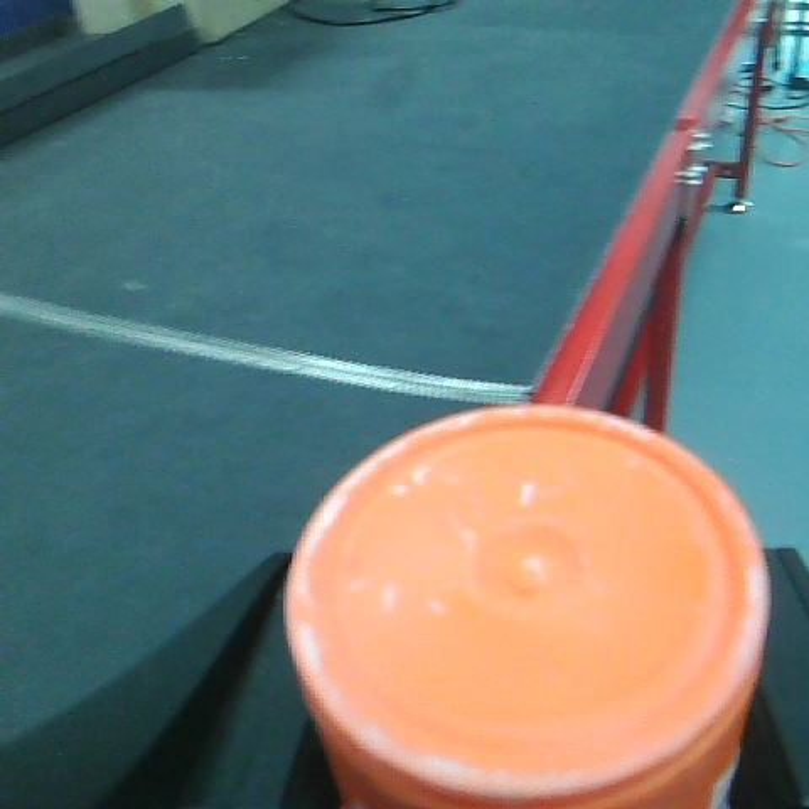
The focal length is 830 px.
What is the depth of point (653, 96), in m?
1.205
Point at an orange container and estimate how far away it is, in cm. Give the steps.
Position in the image: (526, 590)
Opposite edges: (285, 606), (767, 606)
Span in pixels = 767 - 285 = 482 px
True span ≈ 4.9 cm
Depth = focal length × true span / span in pixels = 830 × 4.9 / 482 = 8.4 cm
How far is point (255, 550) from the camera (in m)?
0.481
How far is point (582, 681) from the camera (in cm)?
7.9
